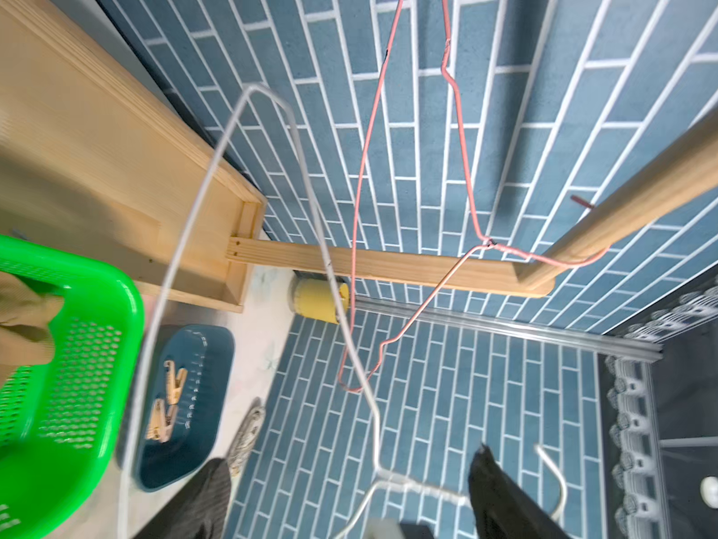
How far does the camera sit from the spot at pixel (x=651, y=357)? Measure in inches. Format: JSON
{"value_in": 29.7}
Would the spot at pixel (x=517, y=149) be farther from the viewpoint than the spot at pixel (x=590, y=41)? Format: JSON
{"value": true}
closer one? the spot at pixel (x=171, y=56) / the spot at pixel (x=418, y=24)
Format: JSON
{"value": "spot at pixel (x=418, y=24)"}
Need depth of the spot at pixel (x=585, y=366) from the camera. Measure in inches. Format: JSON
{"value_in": 30.9}
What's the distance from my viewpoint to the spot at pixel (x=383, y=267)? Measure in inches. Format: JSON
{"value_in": 20.2}
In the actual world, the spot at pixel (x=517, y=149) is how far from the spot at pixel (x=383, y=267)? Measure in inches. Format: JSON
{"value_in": 9.5}
